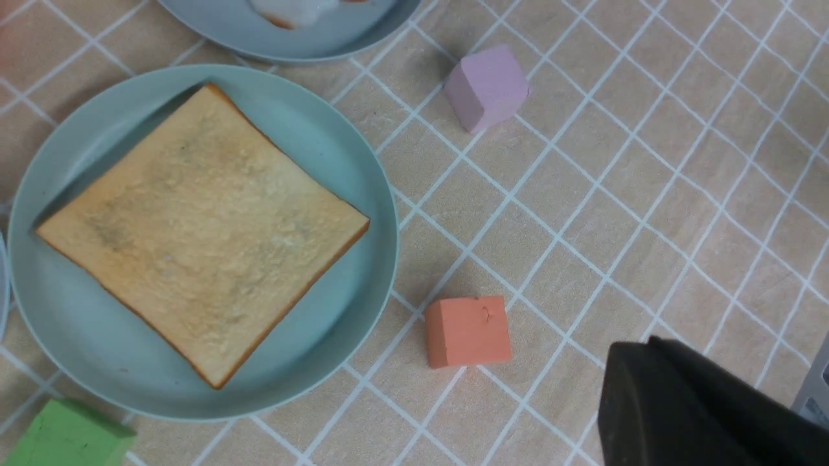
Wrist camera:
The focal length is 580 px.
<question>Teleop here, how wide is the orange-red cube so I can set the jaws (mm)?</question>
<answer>Around 45 mm, I'd say.</answer>
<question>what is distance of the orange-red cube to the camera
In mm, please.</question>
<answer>It's roughly 302 mm from the lens.</answer>
